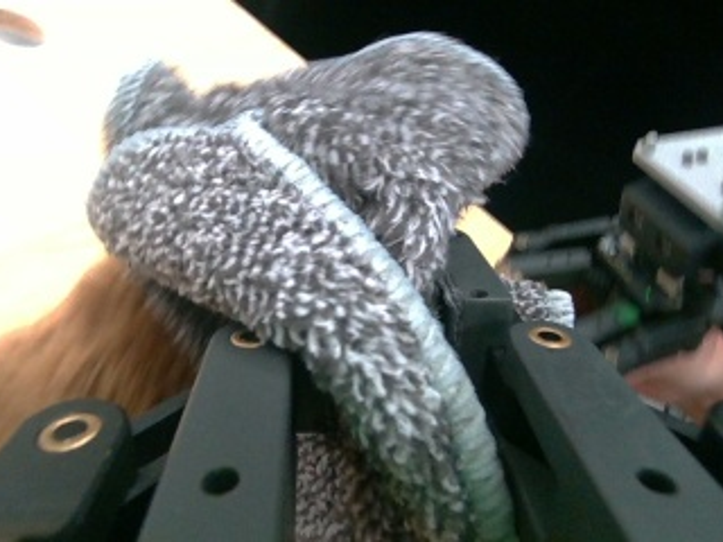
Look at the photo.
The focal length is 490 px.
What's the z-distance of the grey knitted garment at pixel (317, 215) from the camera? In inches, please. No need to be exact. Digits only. 3
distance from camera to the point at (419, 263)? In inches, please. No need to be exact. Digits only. 3
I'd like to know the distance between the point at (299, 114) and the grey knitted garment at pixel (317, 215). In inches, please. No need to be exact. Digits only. 1
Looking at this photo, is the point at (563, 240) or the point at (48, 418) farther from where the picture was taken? point at (563, 240)
